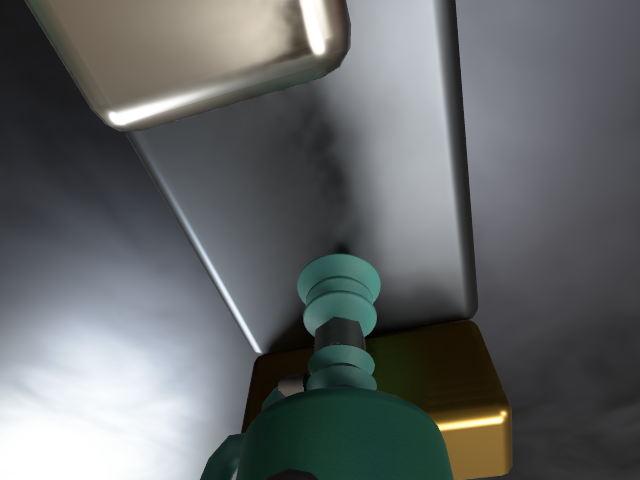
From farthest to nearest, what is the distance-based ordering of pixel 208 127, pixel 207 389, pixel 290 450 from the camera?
1. pixel 207 389
2. pixel 208 127
3. pixel 290 450

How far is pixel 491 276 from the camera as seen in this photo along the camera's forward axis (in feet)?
0.441

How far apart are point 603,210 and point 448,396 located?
7.3 centimetres

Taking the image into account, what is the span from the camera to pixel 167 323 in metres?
0.152

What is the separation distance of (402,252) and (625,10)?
75 mm

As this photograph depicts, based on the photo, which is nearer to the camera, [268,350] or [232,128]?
[232,128]

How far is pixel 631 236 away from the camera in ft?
0.406

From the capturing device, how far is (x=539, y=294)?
13.9 cm

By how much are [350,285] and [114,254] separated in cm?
8.2

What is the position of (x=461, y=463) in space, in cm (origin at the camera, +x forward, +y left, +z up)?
(11.1, -4.0, -6.3)

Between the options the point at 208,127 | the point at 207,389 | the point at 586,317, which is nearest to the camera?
the point at 208,127

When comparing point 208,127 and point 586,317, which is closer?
point 208,127

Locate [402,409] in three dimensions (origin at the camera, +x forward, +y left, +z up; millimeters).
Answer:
(67, -14, -29)

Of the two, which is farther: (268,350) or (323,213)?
(268,350)

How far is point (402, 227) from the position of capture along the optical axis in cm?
10.6

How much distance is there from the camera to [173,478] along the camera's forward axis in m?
0.227

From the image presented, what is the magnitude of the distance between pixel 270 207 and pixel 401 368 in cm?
6.0

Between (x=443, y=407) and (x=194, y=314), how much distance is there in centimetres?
9.3

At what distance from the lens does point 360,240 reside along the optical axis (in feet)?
0.356

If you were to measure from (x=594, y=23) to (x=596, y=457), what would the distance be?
0.213 metres

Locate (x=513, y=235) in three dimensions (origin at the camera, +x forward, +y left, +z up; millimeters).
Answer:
(125, -61, 1)

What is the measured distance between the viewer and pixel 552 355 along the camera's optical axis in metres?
0.158

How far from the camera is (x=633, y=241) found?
0.125 metres
